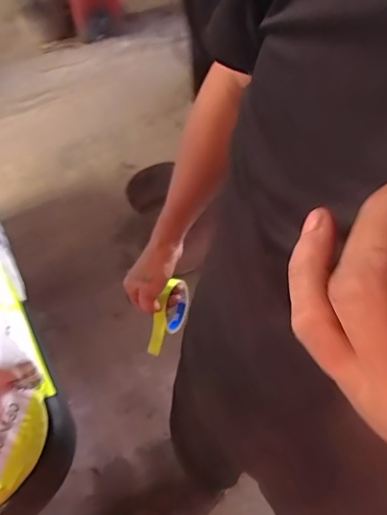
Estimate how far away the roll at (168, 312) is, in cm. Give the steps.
Edges: (175, 277), (158, 355)
True size ≈ 12.8 cm
Apparent size = sqrt((175 - 158)^2 + (355 - 277)^2) = 80 px
Focal length ≈ 450 px
Distance = focal length * true size / apparent size = 450 * 12.8 / 80 = 72.0 cm
